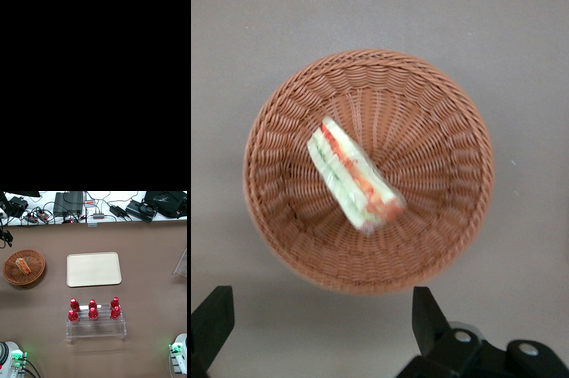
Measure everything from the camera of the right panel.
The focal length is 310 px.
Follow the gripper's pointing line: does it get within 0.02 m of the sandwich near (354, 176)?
No
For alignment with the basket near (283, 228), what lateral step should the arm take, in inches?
2.8 in left
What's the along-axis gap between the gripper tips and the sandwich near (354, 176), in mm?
Approximately 154 mm
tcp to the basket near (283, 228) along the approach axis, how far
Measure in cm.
Approximately 23.4 cm
